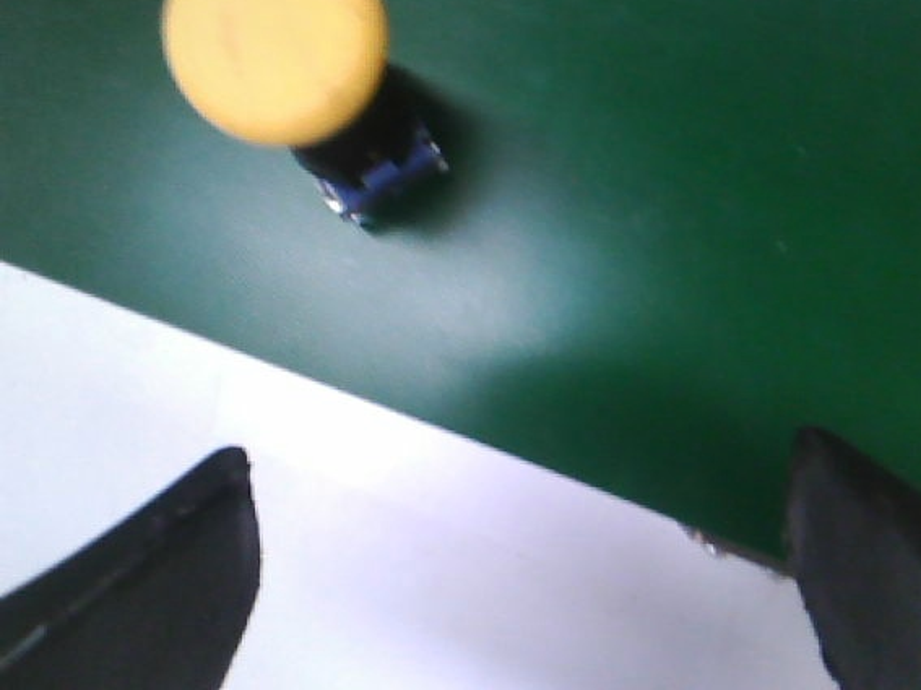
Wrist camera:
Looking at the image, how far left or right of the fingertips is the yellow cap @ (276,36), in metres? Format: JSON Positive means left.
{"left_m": 0.036}
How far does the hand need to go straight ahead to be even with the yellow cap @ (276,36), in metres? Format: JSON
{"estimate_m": 0.024}
